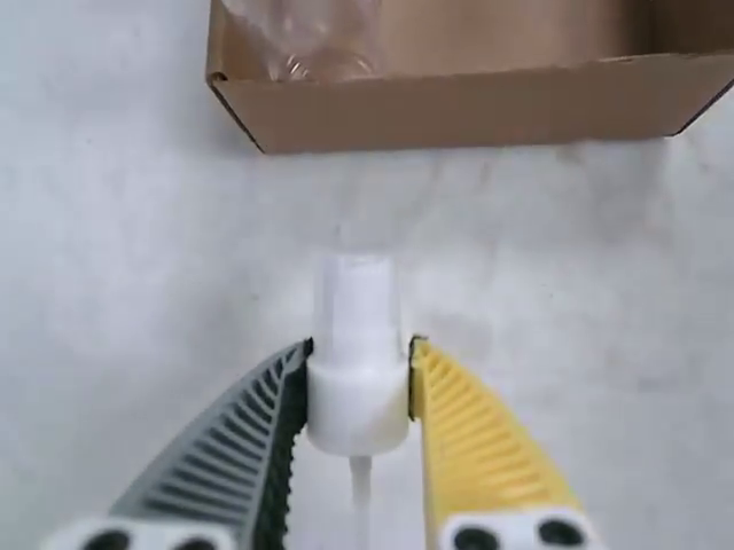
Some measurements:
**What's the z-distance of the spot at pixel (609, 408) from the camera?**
17.6 centimetres

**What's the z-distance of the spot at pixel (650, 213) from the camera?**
19.2 centimetres

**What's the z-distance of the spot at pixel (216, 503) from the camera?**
8.1 centimetres

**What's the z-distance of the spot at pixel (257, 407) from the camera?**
10.5 centimetres

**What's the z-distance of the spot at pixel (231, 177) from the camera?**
21.3 centimetres

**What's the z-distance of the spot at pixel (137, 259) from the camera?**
20.8 centimetres

